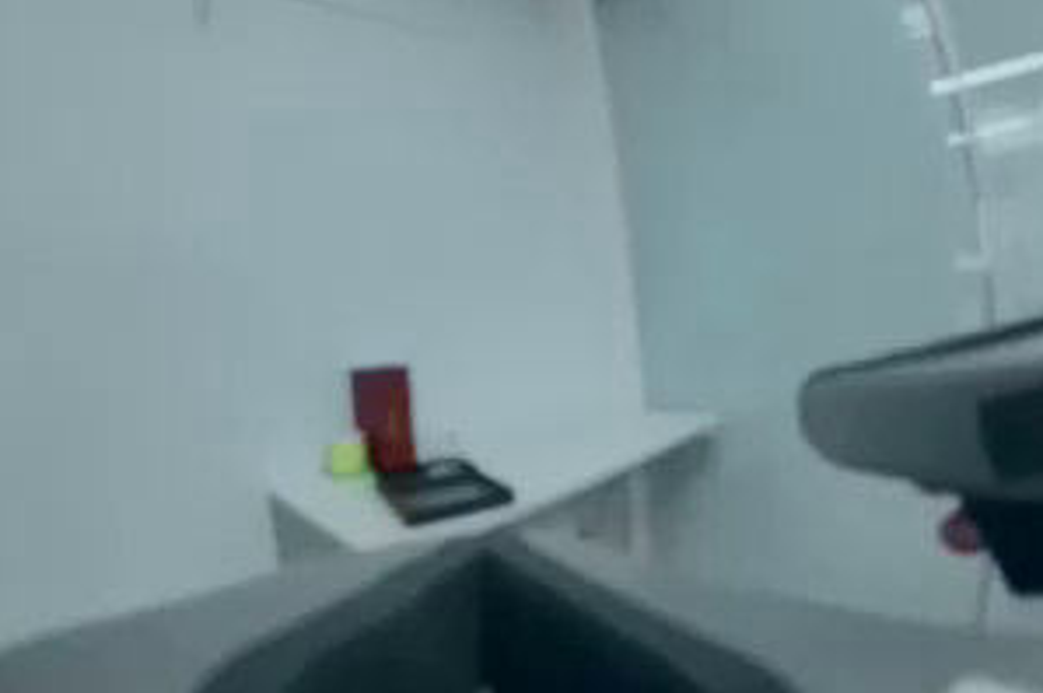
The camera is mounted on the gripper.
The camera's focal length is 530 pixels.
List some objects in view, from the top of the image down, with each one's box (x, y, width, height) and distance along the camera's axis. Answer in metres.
1. red box: [350, 368, 66, 104], 1.272 m
2. black tray: [378, 458, 136, 70], 1.042 m

